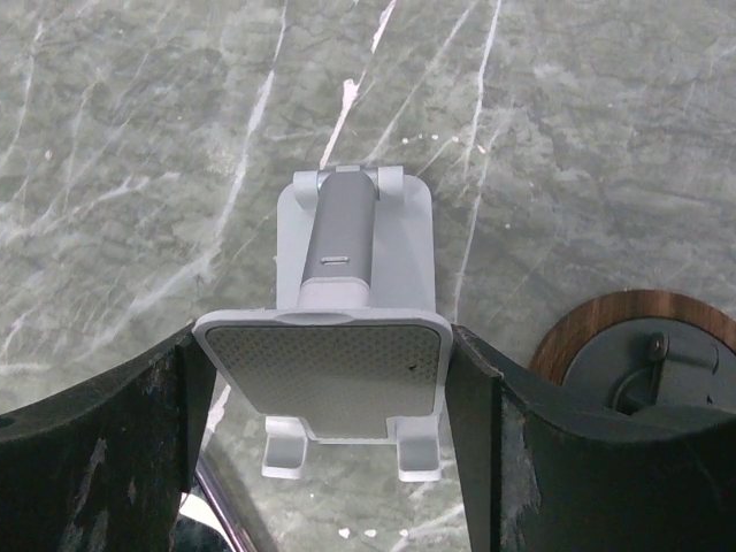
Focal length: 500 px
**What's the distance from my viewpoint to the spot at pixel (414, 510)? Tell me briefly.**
Maybe 201 mm.

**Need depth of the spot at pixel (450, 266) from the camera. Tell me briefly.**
About 214 mm.

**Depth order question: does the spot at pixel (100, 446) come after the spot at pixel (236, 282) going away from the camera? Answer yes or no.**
no

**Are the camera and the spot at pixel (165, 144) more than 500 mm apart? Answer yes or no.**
no

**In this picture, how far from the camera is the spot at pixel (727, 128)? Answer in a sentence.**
I'd say 210 mm.

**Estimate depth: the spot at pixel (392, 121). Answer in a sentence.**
It's roughly 225 mm from the lens.

